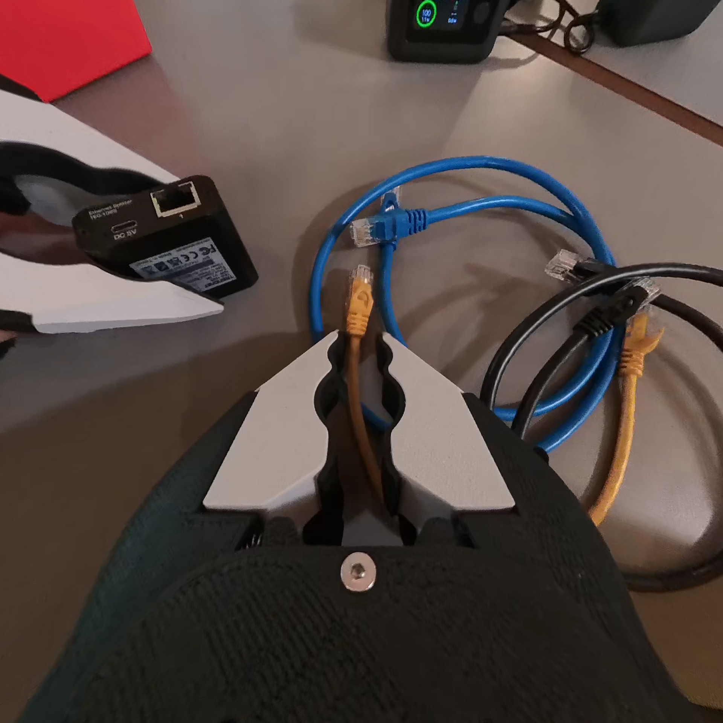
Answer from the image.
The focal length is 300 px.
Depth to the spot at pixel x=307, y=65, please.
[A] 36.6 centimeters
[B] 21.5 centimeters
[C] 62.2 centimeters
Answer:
B
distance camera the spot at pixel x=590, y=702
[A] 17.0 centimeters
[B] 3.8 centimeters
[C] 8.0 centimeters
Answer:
B
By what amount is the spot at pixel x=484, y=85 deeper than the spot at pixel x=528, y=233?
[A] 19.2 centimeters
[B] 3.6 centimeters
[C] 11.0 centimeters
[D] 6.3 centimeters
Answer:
B
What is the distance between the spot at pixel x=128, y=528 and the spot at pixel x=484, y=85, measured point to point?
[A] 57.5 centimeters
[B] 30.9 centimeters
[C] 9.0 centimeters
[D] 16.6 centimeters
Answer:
B
